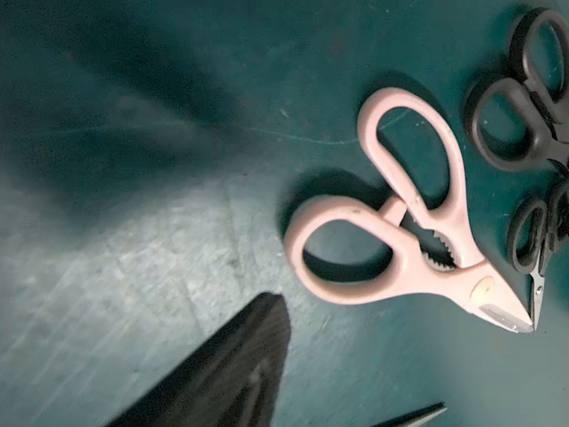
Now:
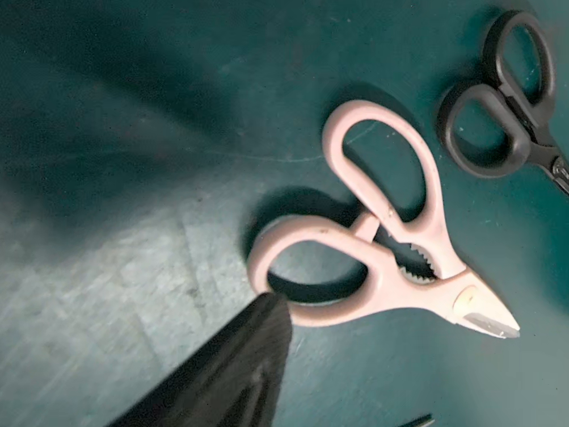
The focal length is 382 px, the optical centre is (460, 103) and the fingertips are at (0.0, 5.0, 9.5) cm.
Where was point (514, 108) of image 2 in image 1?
[537, 104]
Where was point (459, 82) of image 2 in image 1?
[486, 75]
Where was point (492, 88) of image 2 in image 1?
[517, 83]
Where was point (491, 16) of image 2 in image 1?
[519, 12]
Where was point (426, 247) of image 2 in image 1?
[448, 235]
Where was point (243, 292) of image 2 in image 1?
[278, 266]
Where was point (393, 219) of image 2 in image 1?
[419, 205]
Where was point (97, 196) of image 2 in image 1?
[153, 163]
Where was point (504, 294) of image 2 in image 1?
[518, 287]
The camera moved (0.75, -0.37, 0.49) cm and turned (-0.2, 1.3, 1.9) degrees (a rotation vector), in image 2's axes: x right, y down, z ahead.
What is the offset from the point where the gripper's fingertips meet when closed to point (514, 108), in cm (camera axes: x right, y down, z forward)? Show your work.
Match in image 1: (537, 104)
Lens distortion: small
Corrected for the turn = (537, 104) rotated by (0.2, -1.3, -1.9) degrees = (528, 100)
Parallax in x = 528 - 514 = 14 px
Pixels from centre = 528 - 460 = 68 px
Depth = (focal length · move right - pixels from centre · move ahead) / parallax = (382 · 0.75 - 68 · 0.49) / 14 = (286.5 - 33.32) / 14 = 253.18 / 14 = 18.1 cm
Right of the camera = (x - centre x) · depth / focal length = (514 - 460) · 18.1 / 382 = 2.6 cm
Down from the camera = (y - centre y) · depth / focal length = (108 - 103) · 18.1 / 382 = 0.2 cm
Offset = (right, down, depth) - fingertips = (2.6, 0.2, 18.1) - (0.0, 5.0, 9.5) = (2.6, -4.8, 8.6) cm
Between the fingers? no
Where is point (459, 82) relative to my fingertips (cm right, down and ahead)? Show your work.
Match in image 1: (486, 75)
Lens distortion: small
Corrected for the turn = (486, 75) rotated by (0.2, -1.3, -1.9) degrees = (476, 73)
Parallax in x = 476 - 459 = 17 px
Pixels from centre = 476 - 460 = 16 px
Depth = (focal length · move right - pixels from centre · move ahead) / parallax = (382 · 0.75 - 16 · 0.49) / 17 = (286.5 - 7.84) / 17 = 278.66 / 17 = 16.4 cm
Right of the camera = (x - centre x) · depth / focal length = (459 - 460) · 16.4 / 382 = 0.0 cm
Down from the camera = (y - centre y) · depth / focal length = (82 - 103) · 16.4 / 382 = -0.9 cm
Offset = (right, down, depth) - fingertips = (0.0, -0.9, 16.4) - (0.0, 5.0, 9.5) = (0.0, -5.9, 6.9) cm
Between the fingers? no
